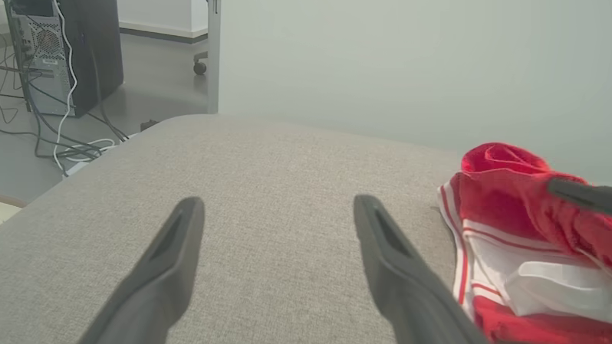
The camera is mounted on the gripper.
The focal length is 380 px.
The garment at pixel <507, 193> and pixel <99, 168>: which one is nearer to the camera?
The garment at pixel <507, 193> is in front.
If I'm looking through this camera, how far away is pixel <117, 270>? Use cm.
Its depth is about 26.3 cm.
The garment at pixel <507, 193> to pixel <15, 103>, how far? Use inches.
Best guess: 72.8 in.
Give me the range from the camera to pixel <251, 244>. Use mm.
Close to 297 mm.
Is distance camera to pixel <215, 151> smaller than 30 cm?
No
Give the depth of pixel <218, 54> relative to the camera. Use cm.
I'd say 83.5 cm.
